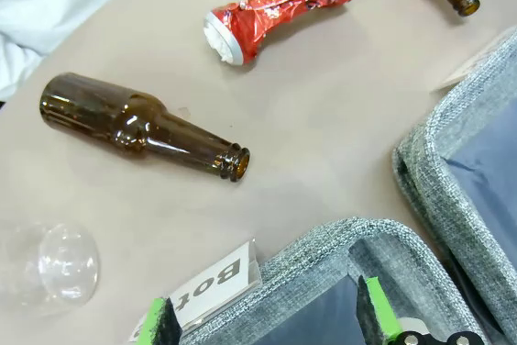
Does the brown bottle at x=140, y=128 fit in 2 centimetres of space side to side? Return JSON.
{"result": false}
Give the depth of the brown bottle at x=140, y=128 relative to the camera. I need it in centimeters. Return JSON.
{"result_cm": 22.7}
